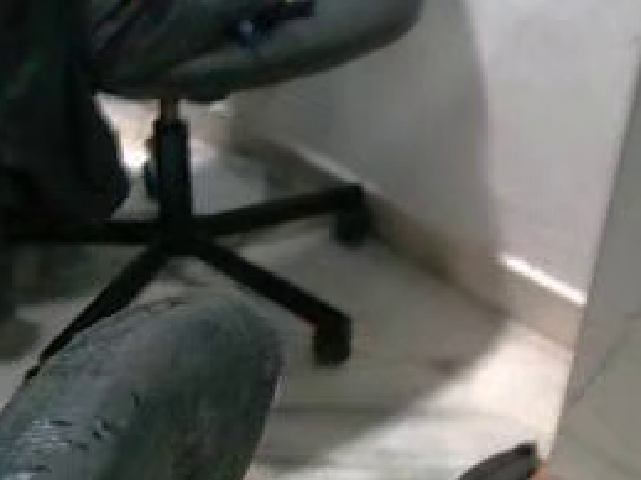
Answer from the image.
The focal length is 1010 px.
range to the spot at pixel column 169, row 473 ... 0.078 m
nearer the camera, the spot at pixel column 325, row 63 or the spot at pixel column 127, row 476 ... the spot at pixel column 127, row 476
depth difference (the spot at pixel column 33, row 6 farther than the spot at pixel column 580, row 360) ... 0.222 m
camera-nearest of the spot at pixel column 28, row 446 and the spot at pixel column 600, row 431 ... the spot at pixel column 28, row 446
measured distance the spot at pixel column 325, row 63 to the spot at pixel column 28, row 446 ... 1.061 m
